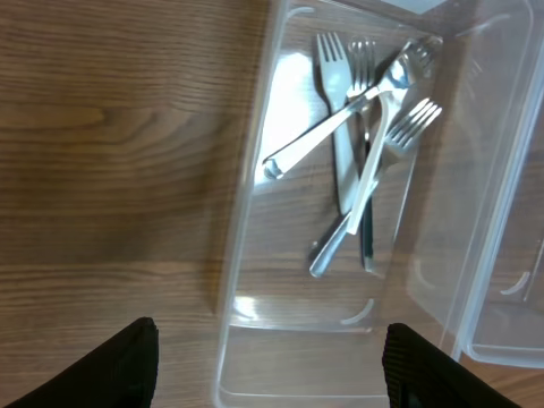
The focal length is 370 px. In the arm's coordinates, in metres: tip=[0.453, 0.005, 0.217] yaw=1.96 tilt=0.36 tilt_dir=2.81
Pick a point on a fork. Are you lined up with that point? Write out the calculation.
Fork: at (336, 75)
Spot straight below the gripper: (207, 195)
Gap right in the image ≈ 0.110 m
Gap up in the image ≈ 0.102 m
Image right, in the arm's axes = (cos(yaw), sin(yaw)) = (cos(1.96), sin(1.96)) = (-0.379, 0.925)
Image up, in the arm's axes = (-sin(yaw), cos(yaw)) = (-0.925, -0.379)
Move = gap right · image right + gap up · image up = 0.110 · (-0.379, 0.925) + 0.102 · (-0.925, -0.379) = (-0.136, 0.063) m
Goal = tip + move = (0.453, 0.005) + (-0.136, 0.063) = (0.317, 0.068) m
Length of the move = √((-0.136)² + 0.063²) = 0.150 m
Lined up (within 0.02 m)? 0.150 ≥ 0.02, so no
